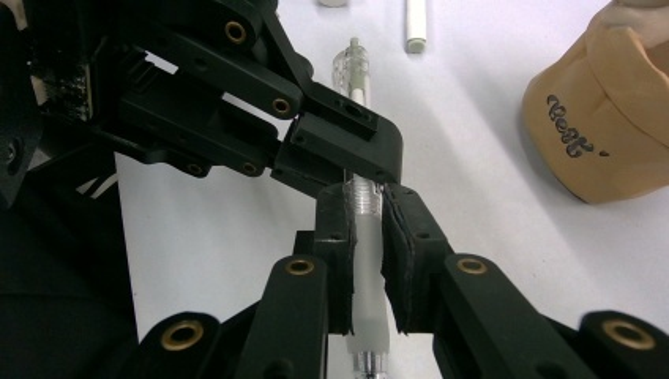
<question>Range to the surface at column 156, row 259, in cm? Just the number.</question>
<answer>18.7</answer>
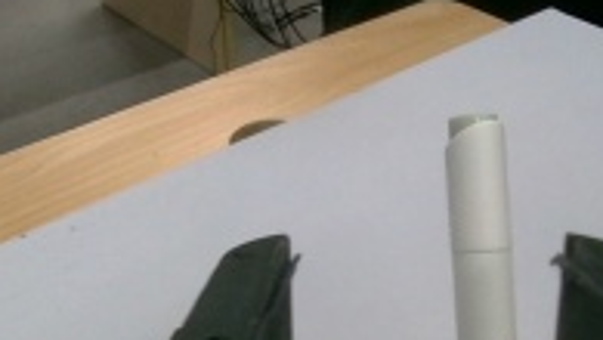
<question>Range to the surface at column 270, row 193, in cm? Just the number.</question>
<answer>31.9</answer>
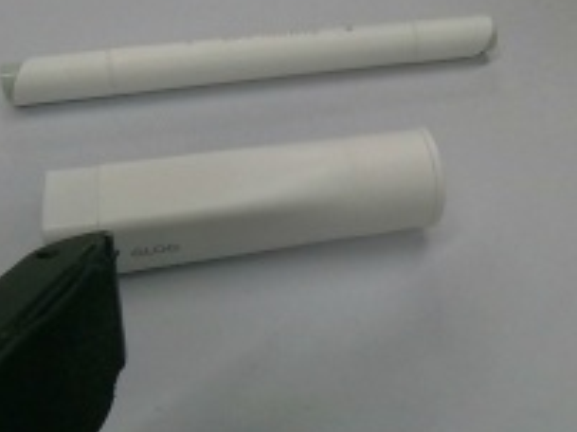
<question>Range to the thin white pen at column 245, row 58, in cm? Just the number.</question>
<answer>17.8</answer>
